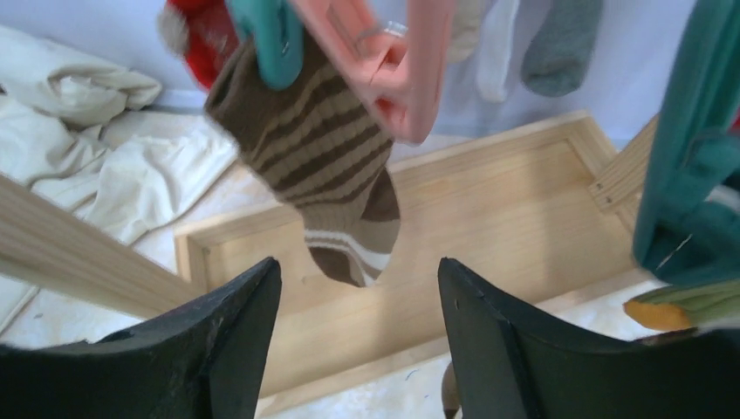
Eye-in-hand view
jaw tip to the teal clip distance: 4 inches.
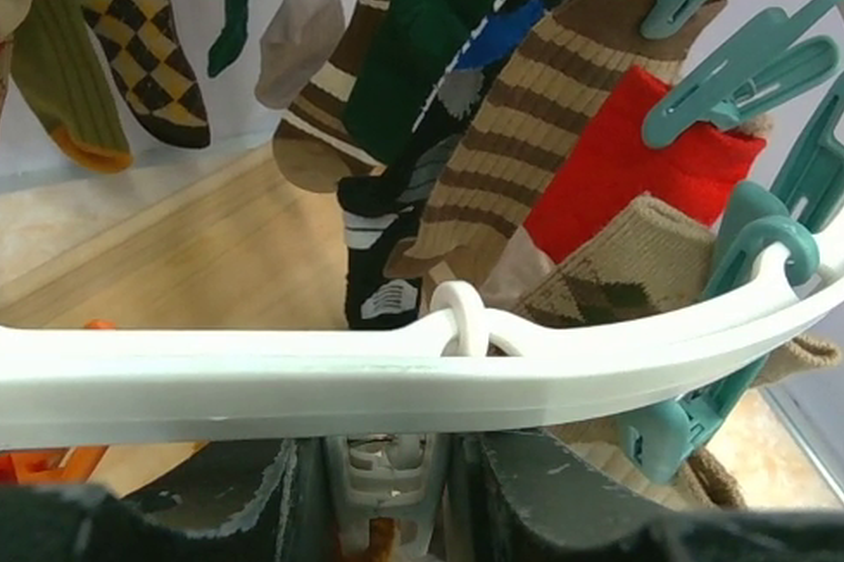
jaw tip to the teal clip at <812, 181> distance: 4 inches.
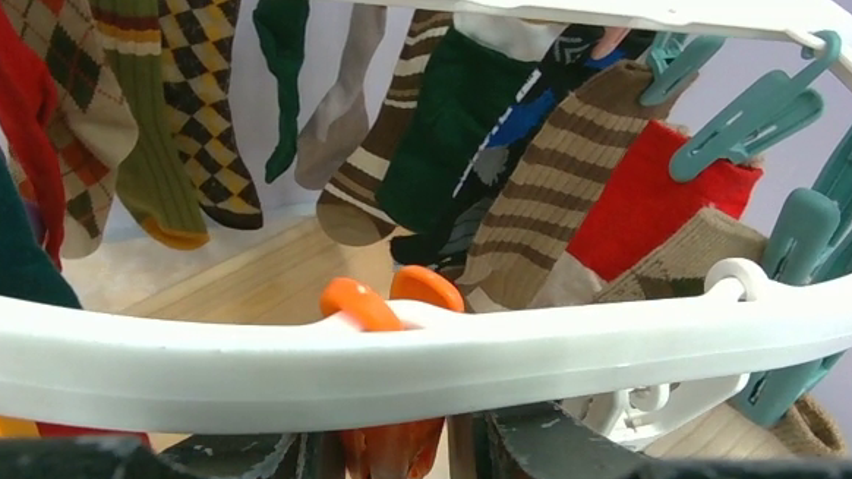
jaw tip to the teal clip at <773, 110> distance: 7 inches.
